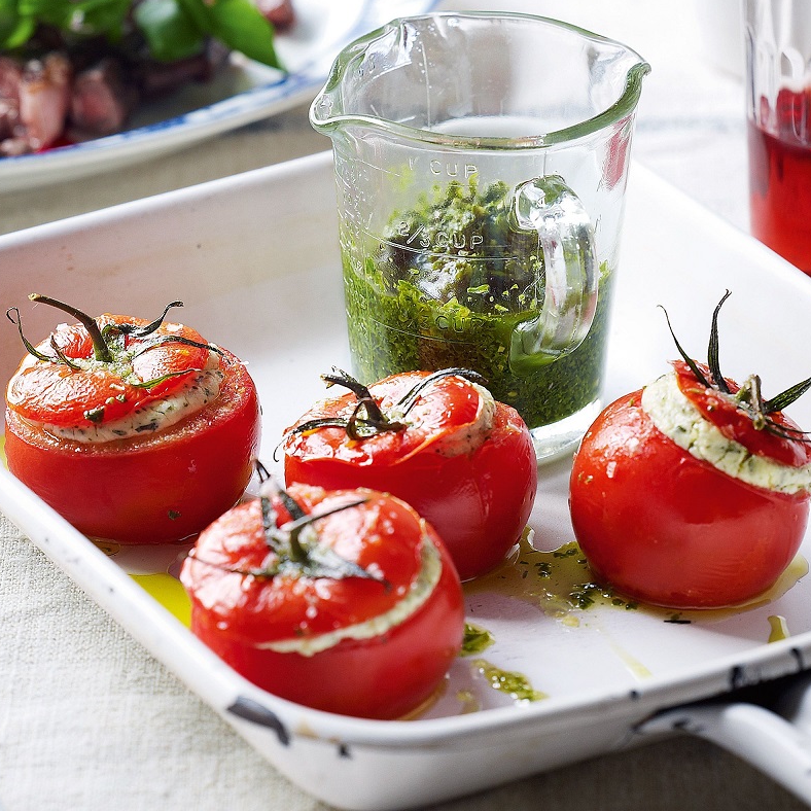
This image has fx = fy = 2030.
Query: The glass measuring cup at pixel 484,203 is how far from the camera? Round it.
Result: 54 cm
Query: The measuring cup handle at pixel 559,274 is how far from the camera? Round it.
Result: 52 cm
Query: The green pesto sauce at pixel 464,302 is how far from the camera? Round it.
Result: 54 cm
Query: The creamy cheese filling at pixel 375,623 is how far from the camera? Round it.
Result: 45 cm
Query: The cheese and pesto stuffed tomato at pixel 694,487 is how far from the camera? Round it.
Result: 49 cm
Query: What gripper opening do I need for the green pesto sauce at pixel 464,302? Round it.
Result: 6 cm
